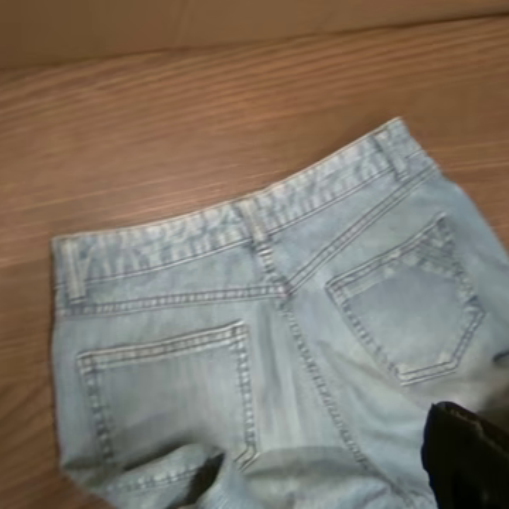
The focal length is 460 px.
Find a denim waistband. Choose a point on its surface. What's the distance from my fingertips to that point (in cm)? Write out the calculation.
Where the fingertips would meet: at (204, 418), depth ≈ 9.5 cm
Denim waistband: at (126, 252), depth ≈ 38.1 cm
Ahead = object depth − fingertip depth = 38.1 − 9.5 = 28.6 cm
Right of the fingertips ≈ -6.7 cm
Down from the fingertips ≈ -3.7 cm
Distance = √(ahead² + right² + down²) = √(28.6² + (-6.7)² + (-3.7)²) = 29.6 cm
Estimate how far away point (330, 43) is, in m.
0.45
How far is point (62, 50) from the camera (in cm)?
37.5
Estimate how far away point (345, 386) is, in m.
0.40
